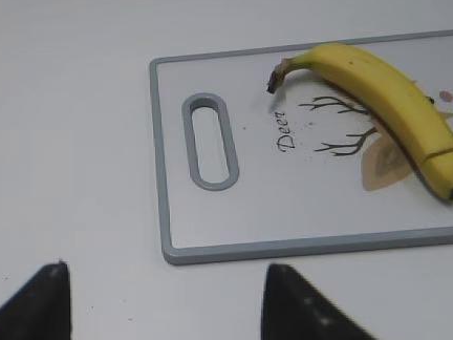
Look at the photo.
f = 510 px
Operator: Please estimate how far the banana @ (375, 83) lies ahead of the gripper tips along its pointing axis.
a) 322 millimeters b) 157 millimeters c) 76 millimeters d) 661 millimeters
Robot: a
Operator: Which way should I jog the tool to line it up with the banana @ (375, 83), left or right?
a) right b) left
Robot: a
